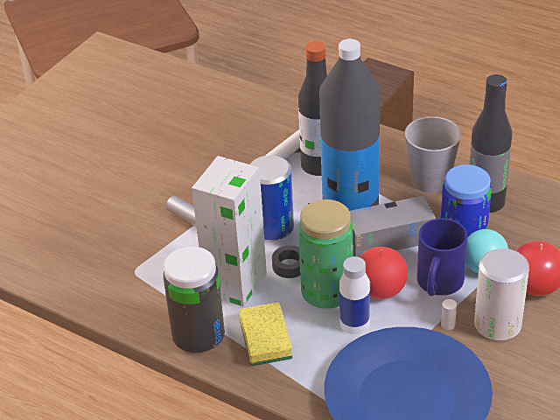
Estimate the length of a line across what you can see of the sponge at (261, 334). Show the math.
Physical size ≈ 6.0 cm
Edges: (244, 338), (286, 329)
Size in the image = √((286 - 244)² + (338 - 329)²) = 43 px
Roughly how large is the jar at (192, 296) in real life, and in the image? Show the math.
Physical size ≈ 15.3 cm
Edges: (187, 246), (199, 352)
Size in the image = √((199 - 187)² + (352 - 246)²) = 107 px
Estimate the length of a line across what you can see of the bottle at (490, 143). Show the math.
Physical size ≈ 5.9 cm
Edges: (470, 141), (510, 145)
Size in the image = √((510 - 470)² + (145 - 141)²) = 40 px
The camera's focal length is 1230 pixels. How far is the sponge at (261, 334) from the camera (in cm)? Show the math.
Distance = focal length × physical size / size in the image = 1230 × 6.0 / 43 = 171.6 cm
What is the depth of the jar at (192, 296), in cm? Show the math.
Distance = focal length × physical size / size in the image = 1230 × 15.3 / 107 = 175.9 cm
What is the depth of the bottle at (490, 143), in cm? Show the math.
Distance = focal length × physical size / size in the image = 1230 × 5.9 / 40 = 181.4 cm
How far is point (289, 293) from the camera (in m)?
1.80
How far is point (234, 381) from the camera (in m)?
1.68
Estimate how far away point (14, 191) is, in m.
2.00
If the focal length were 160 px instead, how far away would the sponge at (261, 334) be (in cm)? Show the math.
Distance = focal length × physical size / size in the image = 160 × 6.0 / 43 = 22.3 cm
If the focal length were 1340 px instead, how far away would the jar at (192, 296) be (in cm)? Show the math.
Distance = focal length × physical size / size in the image = 1340 × 15.3 / 107 = 191.6 cm
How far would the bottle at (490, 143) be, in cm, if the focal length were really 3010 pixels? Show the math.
Distance = focal length × physical size / size in the image = 3010 × 5.9 / 40 = 444.0 cm
